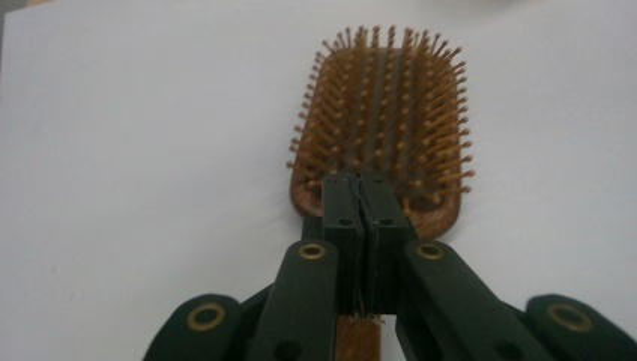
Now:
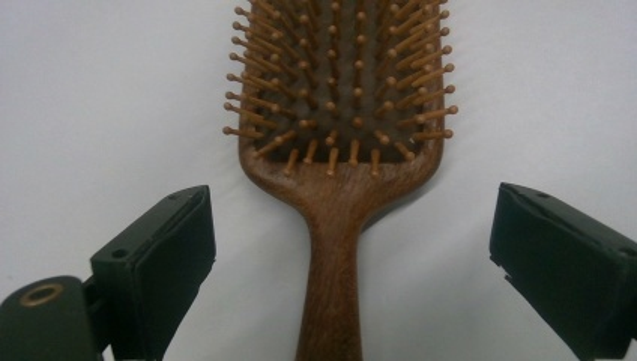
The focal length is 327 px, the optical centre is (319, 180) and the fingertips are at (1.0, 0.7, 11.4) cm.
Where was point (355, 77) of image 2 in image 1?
[397, 138]
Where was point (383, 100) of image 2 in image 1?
[417, 157]
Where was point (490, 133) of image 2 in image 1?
[497, 205]
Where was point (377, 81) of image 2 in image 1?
[413, 146]
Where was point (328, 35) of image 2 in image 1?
[380, 106]
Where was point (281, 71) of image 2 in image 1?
[342, 125]
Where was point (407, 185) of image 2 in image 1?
[430, 230]
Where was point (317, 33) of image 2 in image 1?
[372, 104]
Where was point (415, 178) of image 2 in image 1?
[437, 226]
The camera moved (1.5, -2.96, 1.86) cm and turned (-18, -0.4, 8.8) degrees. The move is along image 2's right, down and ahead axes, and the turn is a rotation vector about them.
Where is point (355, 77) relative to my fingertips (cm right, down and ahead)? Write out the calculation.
Same point in image 1: (397, 138)
Lens distortion: small
Corrected for the turn = (397, 138) rotated by (18, 0.4, -8.8) degrees = (391, 12)
Shift in y = 12 - 77 = -65 px
Pixels from centre = 12 - 180 = -168 px
Depth = (focal length · move down - pixels from centre · move ahead) / shift = (327 · (-2.96) - (-168) · 1.86) / (-65) = (-967.92 - (-312.48)) / (-65) = -655.44 / (-65) = 10.1 cm
Right of the camera = (x - centre x) · depth / focal length = (355 - 319) · 10.1 / 327 = 1.1 cm
Down from the camera = (y - centre y) · depth / focal length = (77 - 180) · 10.1 / 327 = -3.2 cm
From the fingertips = (right, down, depth) - fingertips = (1.1, -3.2, 10.1) - (1.0, 0.7, 11.4) = (0.1, -3.9, -1.3) cm
Between the fingers? no
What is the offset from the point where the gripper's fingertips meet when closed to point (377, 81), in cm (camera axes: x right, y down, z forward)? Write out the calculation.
Same point in image 1: (413, 146)
Lens distortion: small
Corrected for the turn = (413, 146) rotated by (18, 0.4, -8.8) degrees = (409, 19)
Shift in y = 19 - 81 = -62 px
Pixels from centre = 19 - 180 = -161 px
Depth = (focal length · move down - pixels from centre · move ahead) / shift = (327 · (-2.96) - (-161) · 1.86) / (-62) = (-967.92 - (-299.46)) / (-62) = -668.46 / (-62) = 10.8 cm
Right of the camera = (x - centre x) · depth / focal length = (377 - 319) · 10.8 / 327 = 1.9 cm
Down from the camera = (y - centre y) · depth / focal length = (81 - 180) · 10.8 / 327 = -3.3 cm
From the fingertips = (right, down, depth) - fingertips = (1.9, -3.3, 10.8) - (1.0, 0.7, 11.4) = (0.9, -4.0, -0.6) cm
Between the fingers? no
